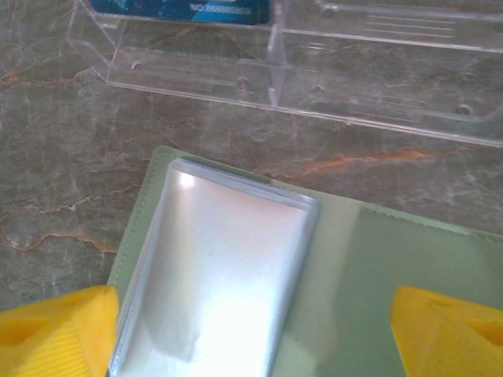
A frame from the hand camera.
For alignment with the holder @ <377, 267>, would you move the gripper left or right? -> right
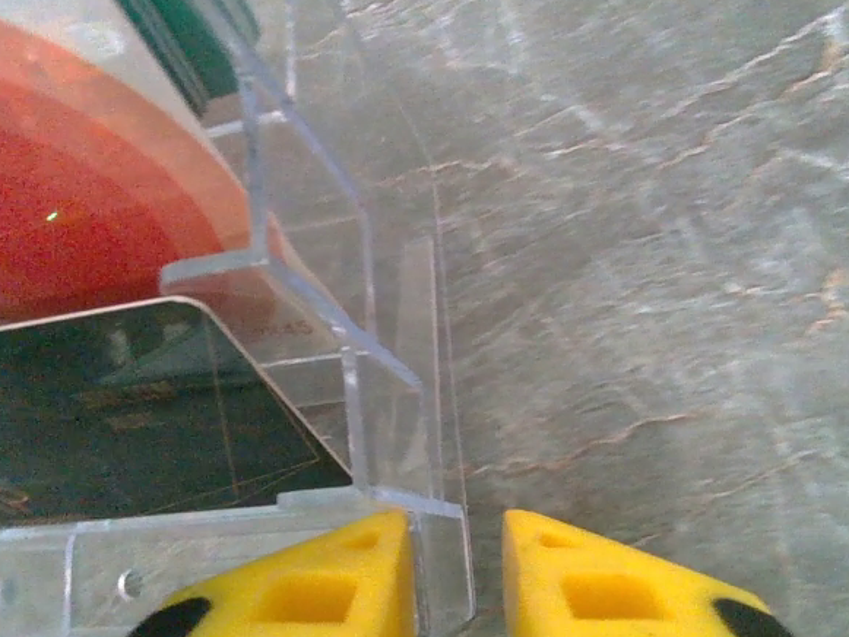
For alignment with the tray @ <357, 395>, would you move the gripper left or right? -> left
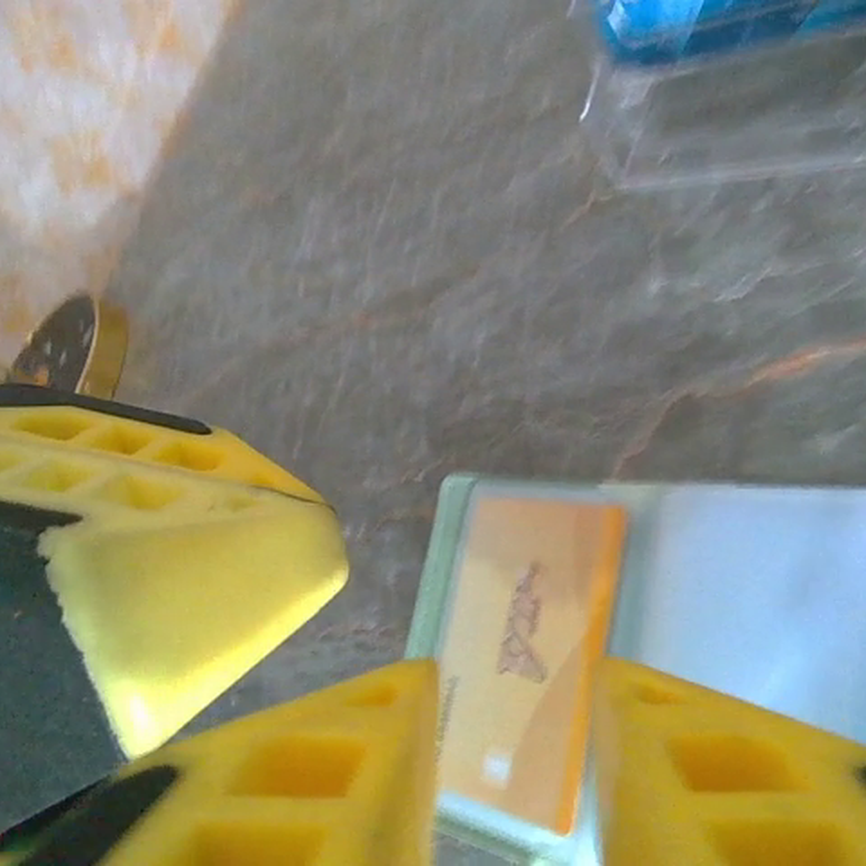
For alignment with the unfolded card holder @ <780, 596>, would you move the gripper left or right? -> right
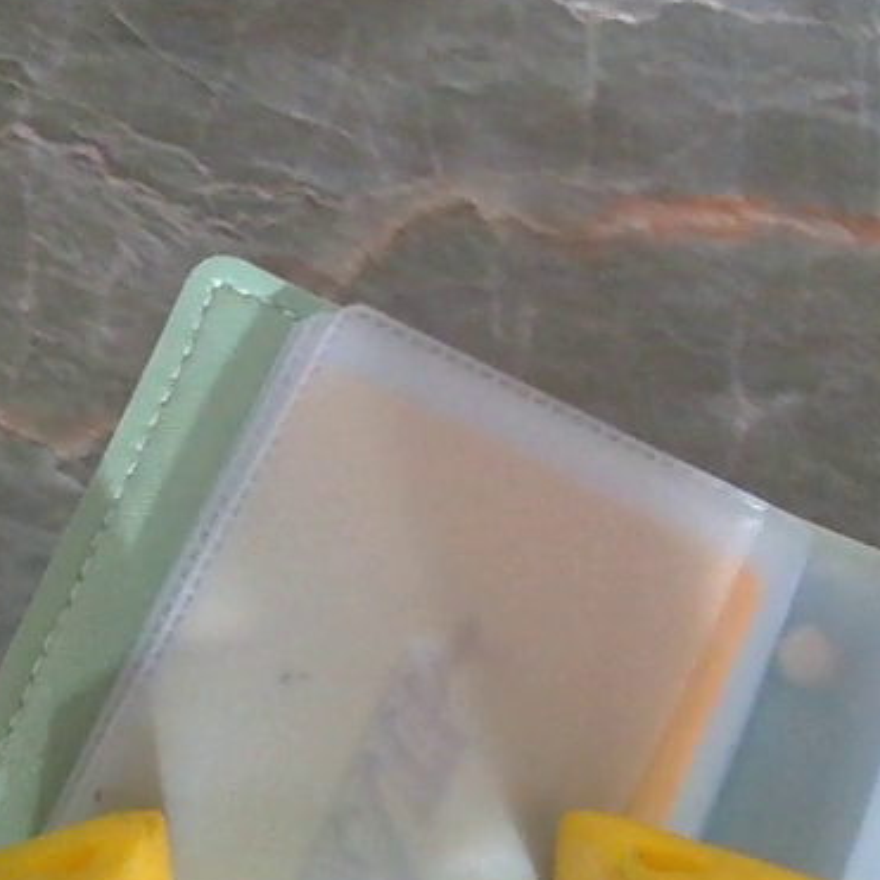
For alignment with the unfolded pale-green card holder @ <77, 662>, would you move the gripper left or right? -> left
